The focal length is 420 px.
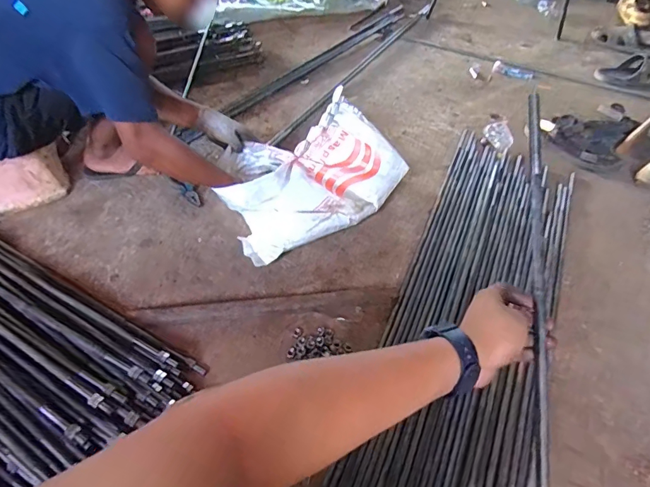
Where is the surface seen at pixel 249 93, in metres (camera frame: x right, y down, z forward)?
(-0.256, -0.509, 1.423)

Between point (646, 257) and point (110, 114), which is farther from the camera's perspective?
point (646, 257)

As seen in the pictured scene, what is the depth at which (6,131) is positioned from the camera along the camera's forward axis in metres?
0.851

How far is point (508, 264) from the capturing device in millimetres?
983

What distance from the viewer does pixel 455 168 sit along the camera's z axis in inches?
48.17

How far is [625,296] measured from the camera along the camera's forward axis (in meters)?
0.988

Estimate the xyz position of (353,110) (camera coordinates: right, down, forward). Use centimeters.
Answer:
(7.4, -35.1, 110.6)

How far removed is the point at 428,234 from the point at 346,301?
0.300m

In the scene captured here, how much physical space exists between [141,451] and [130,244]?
882 mm

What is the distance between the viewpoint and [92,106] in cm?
88.1

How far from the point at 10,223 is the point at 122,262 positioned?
0.329 metres

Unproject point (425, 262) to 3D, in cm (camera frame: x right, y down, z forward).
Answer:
(24.1, 4.5, 100.9)

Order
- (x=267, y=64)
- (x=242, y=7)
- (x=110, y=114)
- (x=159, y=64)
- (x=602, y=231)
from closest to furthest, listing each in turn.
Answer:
1. (x=110, y=114)
2. (x=602, y=231)
3. (x=159, y=64)
4. (x=267, y=64)
5. (x=242, y=7)

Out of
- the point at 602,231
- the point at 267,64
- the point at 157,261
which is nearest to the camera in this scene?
the point at 157,261

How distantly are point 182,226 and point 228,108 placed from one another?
50.5 centimetres

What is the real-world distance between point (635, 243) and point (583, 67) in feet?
2.914

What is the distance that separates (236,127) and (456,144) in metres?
0.680

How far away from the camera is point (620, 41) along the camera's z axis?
171.3 centimetres

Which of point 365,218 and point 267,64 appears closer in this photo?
point 365,218

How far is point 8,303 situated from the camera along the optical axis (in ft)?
2.690

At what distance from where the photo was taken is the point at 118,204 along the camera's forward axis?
1096mm

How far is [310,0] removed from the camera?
180.9 cm

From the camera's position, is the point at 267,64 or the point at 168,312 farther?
the point at 267,64
